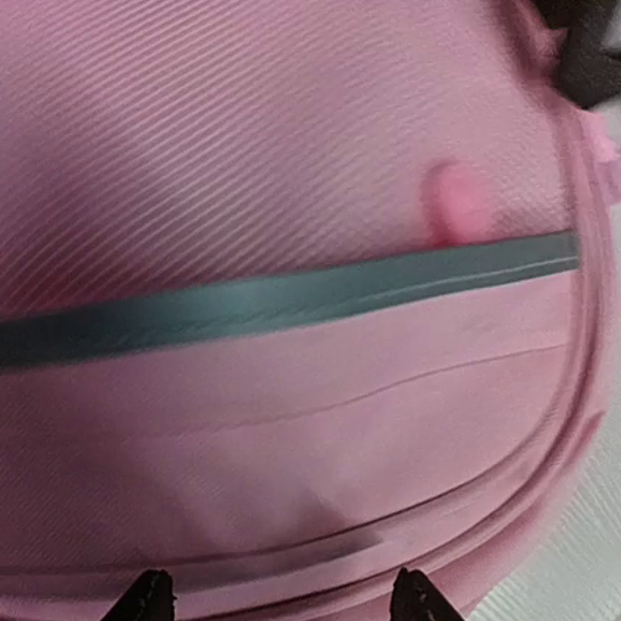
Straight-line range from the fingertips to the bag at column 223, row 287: ten centimetres.
